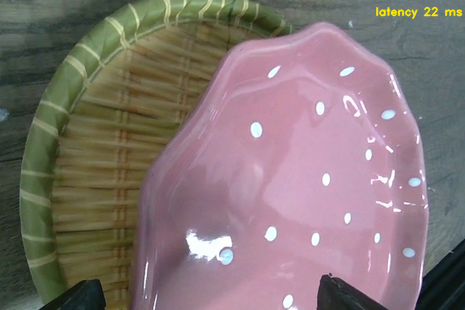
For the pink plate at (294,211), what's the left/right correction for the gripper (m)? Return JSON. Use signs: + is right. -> {"right_m": 0.038}
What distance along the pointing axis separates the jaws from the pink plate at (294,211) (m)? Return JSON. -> {"estimate_m": 0.053}
